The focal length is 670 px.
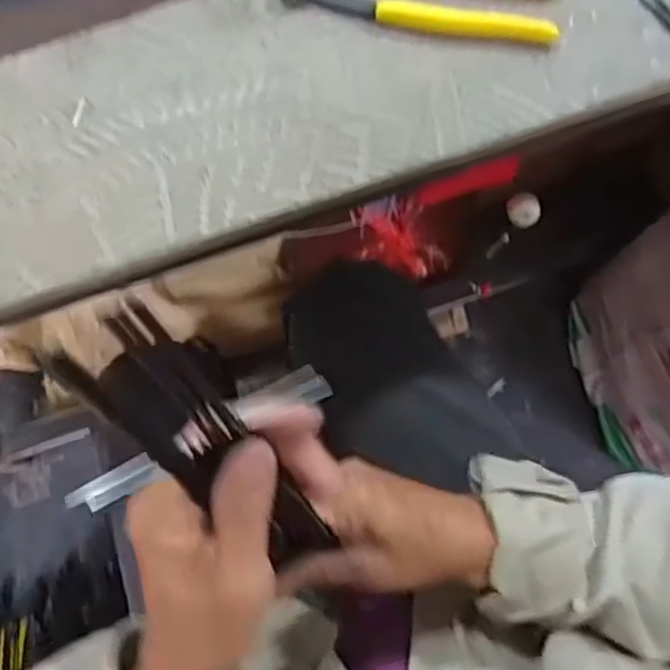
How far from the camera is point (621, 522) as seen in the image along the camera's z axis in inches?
14.78

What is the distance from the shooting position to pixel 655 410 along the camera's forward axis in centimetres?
104.2

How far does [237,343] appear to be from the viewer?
3.366ft

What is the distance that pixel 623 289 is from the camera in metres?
1.030

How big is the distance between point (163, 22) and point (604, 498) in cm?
37.0

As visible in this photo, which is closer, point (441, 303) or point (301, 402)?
point (301, 402)

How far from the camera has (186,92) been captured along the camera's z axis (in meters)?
0.374

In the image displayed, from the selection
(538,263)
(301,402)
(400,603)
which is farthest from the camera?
(538,263)

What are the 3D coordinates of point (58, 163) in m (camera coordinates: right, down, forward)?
(-0.158, -0.097, 0.360)

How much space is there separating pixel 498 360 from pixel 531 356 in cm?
5.4

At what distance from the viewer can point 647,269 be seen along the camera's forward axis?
975mm

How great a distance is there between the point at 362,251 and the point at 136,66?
0.679 meters

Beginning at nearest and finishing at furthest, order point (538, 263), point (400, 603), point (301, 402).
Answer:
point (301, 402)
point (400, 603)
point (538, 263)

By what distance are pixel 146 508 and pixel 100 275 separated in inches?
5.70

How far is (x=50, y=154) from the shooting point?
1.183 feet

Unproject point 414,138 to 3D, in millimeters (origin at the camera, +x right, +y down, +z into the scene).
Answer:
(44, -111, 374)

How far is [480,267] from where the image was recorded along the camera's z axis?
112.1cm

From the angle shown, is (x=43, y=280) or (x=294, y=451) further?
(x=43, y=280)

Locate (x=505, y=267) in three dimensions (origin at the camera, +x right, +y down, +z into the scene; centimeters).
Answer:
(26.8, -11.2, 110.7)

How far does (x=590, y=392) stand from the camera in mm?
1138

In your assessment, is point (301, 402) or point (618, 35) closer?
point (301, 402)

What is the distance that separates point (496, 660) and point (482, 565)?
0.078 metres

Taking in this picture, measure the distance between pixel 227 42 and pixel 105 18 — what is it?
0.264 ft
